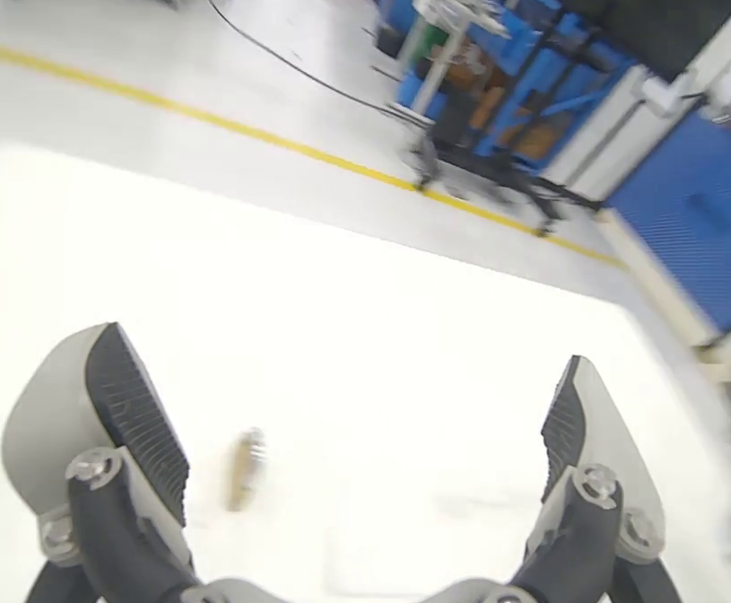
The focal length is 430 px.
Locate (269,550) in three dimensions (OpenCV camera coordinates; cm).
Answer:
(-6.6, 17.0, 27.7)

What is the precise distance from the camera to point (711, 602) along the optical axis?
0.436 m

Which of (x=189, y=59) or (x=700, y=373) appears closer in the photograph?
(x=189, y=59)

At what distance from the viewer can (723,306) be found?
110.41 inches

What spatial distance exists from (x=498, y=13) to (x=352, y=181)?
2.232 metres

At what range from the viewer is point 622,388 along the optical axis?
0.635m

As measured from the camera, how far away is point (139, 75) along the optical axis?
1942 millimetres

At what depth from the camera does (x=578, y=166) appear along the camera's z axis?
336.9 cm

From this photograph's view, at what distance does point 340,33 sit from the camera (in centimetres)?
362.4

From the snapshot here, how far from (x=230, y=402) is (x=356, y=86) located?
3.124m

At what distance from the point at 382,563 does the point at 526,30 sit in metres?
3.717

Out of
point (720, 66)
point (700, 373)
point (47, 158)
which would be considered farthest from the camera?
point (720, 66)

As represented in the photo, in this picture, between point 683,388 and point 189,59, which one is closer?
point 189,59

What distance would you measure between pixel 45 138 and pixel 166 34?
3.961ft

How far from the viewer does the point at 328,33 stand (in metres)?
3.480

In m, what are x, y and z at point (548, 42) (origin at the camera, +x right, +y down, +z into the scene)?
(1.037, -1.465, 2.504)

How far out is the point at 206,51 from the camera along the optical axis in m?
2.378

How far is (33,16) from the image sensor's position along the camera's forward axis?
1867mm

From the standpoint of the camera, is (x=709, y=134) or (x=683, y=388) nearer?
(x=683, y=388)

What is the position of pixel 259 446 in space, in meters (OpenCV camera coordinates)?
(-0.081, 0.111, 0.320)

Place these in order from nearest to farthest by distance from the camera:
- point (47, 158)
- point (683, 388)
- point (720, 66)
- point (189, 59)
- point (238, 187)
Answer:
point (47, 158) < point (238, 187) < point (189, 59) < point (683, 388) < point (720, 66)

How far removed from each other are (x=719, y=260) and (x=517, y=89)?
1787 mm

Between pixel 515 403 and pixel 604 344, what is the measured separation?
30.7cm
